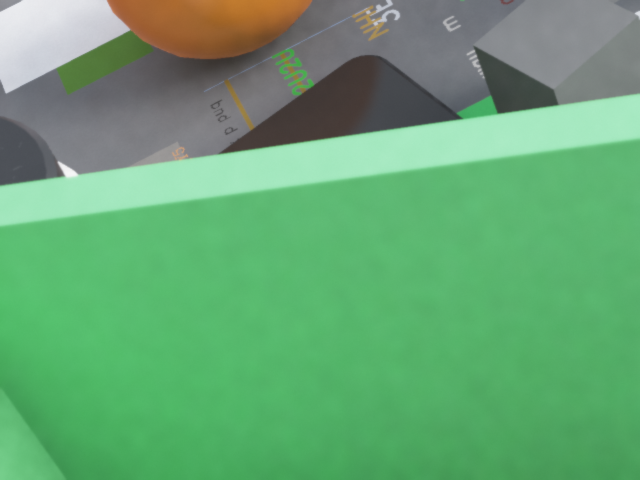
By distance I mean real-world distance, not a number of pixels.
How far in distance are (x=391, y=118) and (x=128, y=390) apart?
214 millimetres

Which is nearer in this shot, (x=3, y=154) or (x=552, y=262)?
(x=552, y=262)

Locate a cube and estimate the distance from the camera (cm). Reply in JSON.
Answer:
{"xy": [561, 54], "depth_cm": 55.9}

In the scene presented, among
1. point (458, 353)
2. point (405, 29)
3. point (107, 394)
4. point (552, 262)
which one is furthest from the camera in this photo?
point (405, 29)

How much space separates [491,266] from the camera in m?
0.37

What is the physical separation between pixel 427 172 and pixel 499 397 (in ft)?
0.22

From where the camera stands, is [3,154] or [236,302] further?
[3,154]

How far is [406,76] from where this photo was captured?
616 millimetres

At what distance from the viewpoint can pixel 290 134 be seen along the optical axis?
0.61 meters

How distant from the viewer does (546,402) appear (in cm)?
39.7

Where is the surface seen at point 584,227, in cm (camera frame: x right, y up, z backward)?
(4.8, 0.2, -35.6)

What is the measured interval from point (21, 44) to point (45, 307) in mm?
328

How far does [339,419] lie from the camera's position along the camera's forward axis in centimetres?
41.0

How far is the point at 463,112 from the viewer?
608mm

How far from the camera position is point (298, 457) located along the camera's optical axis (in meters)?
0.42

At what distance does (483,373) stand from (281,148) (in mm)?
66

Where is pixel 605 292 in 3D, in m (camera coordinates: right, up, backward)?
(0.054, -0.010, -0.369)

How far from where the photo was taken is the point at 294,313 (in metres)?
0.39
